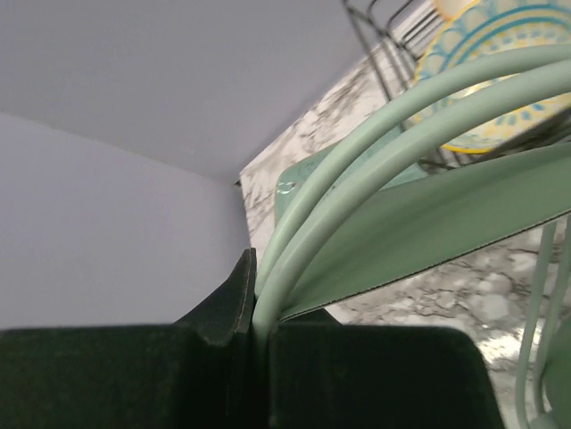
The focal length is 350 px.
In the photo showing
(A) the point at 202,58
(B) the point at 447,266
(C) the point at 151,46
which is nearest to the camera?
(B) the point at 447,266

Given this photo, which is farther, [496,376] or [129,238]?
[129,238]

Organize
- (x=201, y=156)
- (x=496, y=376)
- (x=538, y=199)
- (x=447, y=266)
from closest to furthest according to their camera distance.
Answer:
(x=538, y=199) → (x=496, y=376) → (x=447, y=266) → (x=201, y=156)

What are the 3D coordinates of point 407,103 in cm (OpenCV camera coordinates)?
(2.9, -2.8, 8.3)

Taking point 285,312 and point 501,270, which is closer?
point 285,312

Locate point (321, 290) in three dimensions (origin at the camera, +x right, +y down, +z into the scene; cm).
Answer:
(0.8, 1.7, 8.3)

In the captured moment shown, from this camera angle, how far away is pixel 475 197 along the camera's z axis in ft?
0.284

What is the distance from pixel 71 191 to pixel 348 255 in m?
0.461

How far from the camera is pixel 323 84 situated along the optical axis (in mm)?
502

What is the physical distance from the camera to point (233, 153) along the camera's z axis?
59.2 cm

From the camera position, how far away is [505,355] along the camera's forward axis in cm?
28.4

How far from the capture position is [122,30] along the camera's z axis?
383 mm

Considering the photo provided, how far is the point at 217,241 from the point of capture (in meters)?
0.567

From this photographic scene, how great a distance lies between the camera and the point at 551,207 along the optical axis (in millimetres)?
76

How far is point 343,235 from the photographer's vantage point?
95 mm

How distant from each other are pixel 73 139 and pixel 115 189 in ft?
0.293

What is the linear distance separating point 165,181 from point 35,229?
0.655 ft

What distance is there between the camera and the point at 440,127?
6.7 cm

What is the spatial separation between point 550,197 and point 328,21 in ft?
1.362

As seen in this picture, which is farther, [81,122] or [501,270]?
[81,122]

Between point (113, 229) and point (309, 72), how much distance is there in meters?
0.337

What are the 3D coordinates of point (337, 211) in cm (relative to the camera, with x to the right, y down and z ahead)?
(1.0, -0.2, 7.3)

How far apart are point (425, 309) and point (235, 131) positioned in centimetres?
37.7
